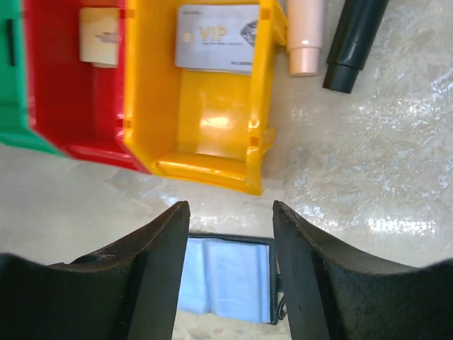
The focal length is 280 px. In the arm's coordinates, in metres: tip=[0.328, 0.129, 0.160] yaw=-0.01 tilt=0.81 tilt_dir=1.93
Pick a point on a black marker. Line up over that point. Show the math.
Black marker: at (354, 42)
Going straight down, the gripper lands at: (281, 174)
Error right in the image ≈ 0.063 m
Error up in the image ≈ 0.113 m
Image right, in the arm's axes = (cos(yaw), sin(yaw)) = (cos(-0.01), sin(-0.01)) = (1.000, -0.010)
Image up, in the arm's axes = (-sin(yaw), cos(yaw)) = (0.010, 1.000)
Move = error right × image right + error up × image up = 0.063 × (1.000, -0.010) + 0.113 × (0.010, 1.000) = (0.064, 0.112) m
Goal = tip + move = (0.328, 0.129) + (0.064, 0.112) = (0.392, 0.241) m
Length of the move = √(0.064² + 0.112²) = 0.129 m
Lined up before moving (within 0.02 m)? 0.129 ≥ 0.02, so no
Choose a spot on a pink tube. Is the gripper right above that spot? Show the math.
Pink tube: at (306, 35)
Going straight down, the gripper lands at: (281, 174)
Error right in the image ≈ 0.025 m
Error up in the image ≈ 0.121 m
Image right, in the arm's axes = (cos(yaw), sin(yaw)) = (cos(-0.01), sin(-0.01)) = (1.000, -0.010)
Image up, in the arm's axes = (-sin(yaw), cos(yaw)) = (0.010, 1.000)
Move = error right × image right + error up × image up = 0.025 × (1.000, -0.010) + 0.121 × (0.010, 1.000) = (0.026, 0.121) m
Goal = tip + move = (0.328, 0.129) + (0.026, 0.121) = (0.354, 0.250) m
Length of the move = √(0.026² + 0.121²) = 0.124 m
Lined up (within 0.02 m)? 0.124 ≥ 0.02, so no
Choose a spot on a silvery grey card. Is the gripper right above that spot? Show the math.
Silvery grey card: at (216, 37)
Going straight down, the gripper lands at: (281, 174)
Error right in the image ≈ -0.054 m
Error up in the image ≈ 0.129 m
Image right, in the arm's axes = (cos(yaw), sin(yaw)) = (cos(-0.01), sin(-0.01)) = (1.000, -0.010)
Image up, in the arm's axes = (-sin(yaw), cos(yaw)) = (0.010, 1.000)
Move = error right × image right + error up × image up = -0.054 × (1.000, -0.010) + 0.129 × (0.010, 1.000) = (-0.053, 0.130) m
Goal = tip + move = (0.328, 0.129) + (-0.053, 0.130) = (0.275, 0.259) m
Length of the move = √((-0.053)² + 0.130²) = 0.140 m
Lined up (within 0.02 m)? 0.140 ≥ 0.02, so no
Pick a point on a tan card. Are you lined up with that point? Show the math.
Tan card: at (99, 35)
Going straight down, the gripper lands at: (281, 174)
Error right in the image ≈ -0.189 m
Error up in the image ≈ 0.147 m
Image right, in the arm's axes = (cos(yaw), sin(yaw)) = (cos(-0.01), sin(-0.01)) = (1.000, -0.010)
Image up, in the arm's axes = (-sin(yaw), cos(yaw)) = (0.010, 1.000)
Move = error right × image right + error up × image up = -0.189 × (1.000, -0.010) + 0.147 × (0.010, 1.000) = (-0.188, 0.149) m
Goal = tip + move = (0.328, 0.129) + (-0.188, 0.149) = (0.140, 0.278) m
Length of the move = √((-0.188)² + 0.149²) = 0.240 m
Lined up (within 0.02 m)? 0.240 ≥ 0.02, so no
